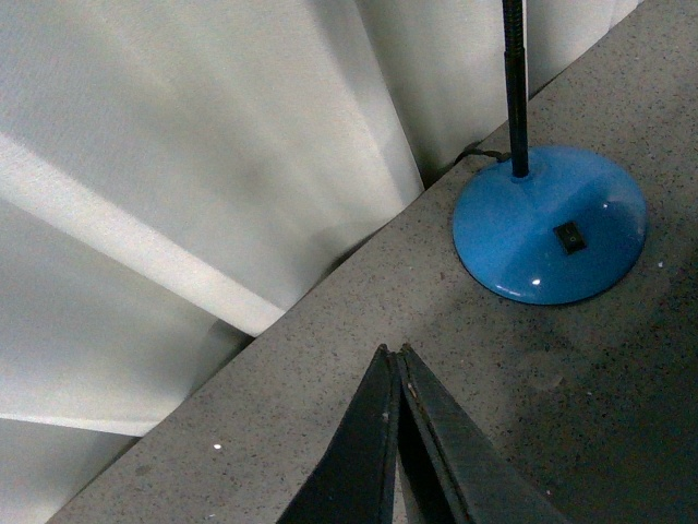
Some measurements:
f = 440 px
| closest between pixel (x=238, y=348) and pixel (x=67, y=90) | pixel (x=67, y=90) |
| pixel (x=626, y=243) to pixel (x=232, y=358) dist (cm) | 35 |
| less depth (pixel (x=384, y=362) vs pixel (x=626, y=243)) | pixel (x=384, y=362) |
